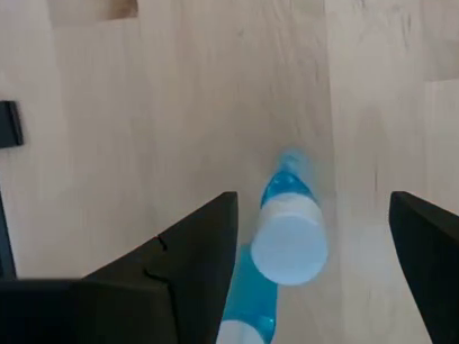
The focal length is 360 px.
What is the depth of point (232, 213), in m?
0.094
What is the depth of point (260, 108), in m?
0.191
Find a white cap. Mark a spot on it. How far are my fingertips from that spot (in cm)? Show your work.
Where the fingertips would meet: at (313, 204), depth ≈ 10.9 cm
White cap: at (290, 244), depth ≈ 11.3 cm
Forward = object depth - fingertip depth = 11.3 - 10.9 = 0.4 cm
Right of the fingertips ≈ -0.7 cm
Down from the fingertips ≈ 1.4 cm
Straight-line distance = sqrt(forward^2 + right^2 + down^2) = sqrt(0.4^2 + (-0.7)^2 + 1.4^2) = 1.6 cm
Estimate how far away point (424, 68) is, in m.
0.184
